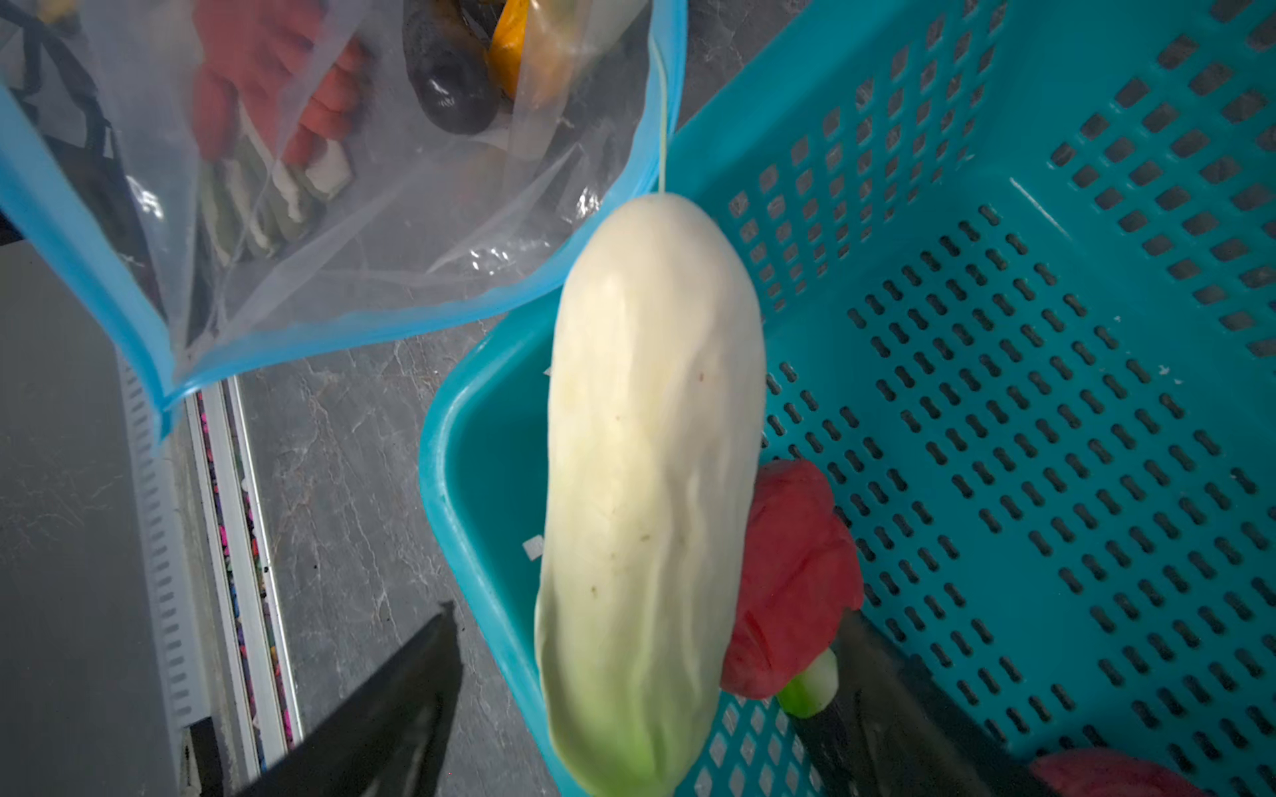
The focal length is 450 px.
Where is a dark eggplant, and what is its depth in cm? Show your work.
Location: (449, 90)
Edge pixels: (408, 78), (485, 52)
Apparent size = √((485 − 408)² + (78 − 52)²) = 81 px
True size ≈ 4.2 cm
Depth = focal length × true size ÷ apparent size = 450 × 4.2 ÷ 81 = 23.3 cm
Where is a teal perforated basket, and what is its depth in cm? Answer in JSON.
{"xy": [1037, 345], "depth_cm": 18.0}
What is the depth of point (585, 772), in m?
0.09
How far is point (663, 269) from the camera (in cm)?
8.8
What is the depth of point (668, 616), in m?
0.09
